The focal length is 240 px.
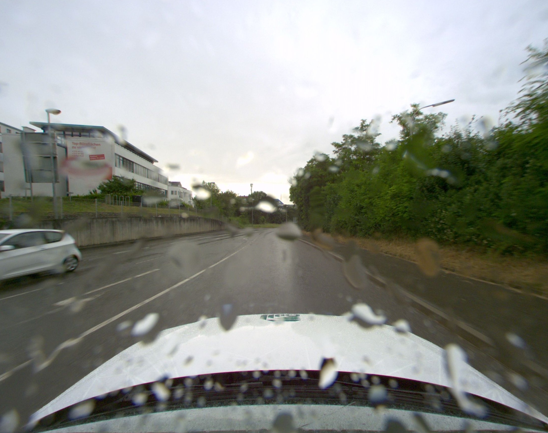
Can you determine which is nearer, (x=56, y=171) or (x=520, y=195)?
(x=520, y=195)

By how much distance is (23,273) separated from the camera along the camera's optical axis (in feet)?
22.6

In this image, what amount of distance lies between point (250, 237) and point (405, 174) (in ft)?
58.4

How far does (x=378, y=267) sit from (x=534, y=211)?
145 inches

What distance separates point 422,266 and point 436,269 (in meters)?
0.61

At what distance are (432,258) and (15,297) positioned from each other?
12.2 m

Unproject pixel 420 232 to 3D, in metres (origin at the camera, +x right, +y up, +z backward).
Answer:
(5.95, -0.66, -9.82)

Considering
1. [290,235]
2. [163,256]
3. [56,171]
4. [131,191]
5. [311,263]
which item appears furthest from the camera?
[131,191]

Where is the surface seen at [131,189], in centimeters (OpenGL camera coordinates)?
(-2029, 377, -3516)

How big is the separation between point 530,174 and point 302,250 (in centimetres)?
923

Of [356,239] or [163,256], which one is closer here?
[163,256]

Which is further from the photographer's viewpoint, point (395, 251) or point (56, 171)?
point (56, 171)

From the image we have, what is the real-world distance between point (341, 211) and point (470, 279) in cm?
1347

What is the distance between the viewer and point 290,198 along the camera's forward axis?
44.5m

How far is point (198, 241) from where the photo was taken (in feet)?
66.9

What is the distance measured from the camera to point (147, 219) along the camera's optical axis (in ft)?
73.9

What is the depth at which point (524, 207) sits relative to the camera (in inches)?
213

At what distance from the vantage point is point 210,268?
27.0 feet

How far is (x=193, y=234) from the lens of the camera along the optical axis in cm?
3104

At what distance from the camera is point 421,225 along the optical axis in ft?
31.7

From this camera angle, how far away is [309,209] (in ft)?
103

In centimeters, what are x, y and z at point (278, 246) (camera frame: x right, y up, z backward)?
(32, -197, -1632)

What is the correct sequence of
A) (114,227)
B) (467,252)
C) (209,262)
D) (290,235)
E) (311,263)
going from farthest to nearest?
(290,235) → (114,227) → (209,262) → (311,263) → (467,252)
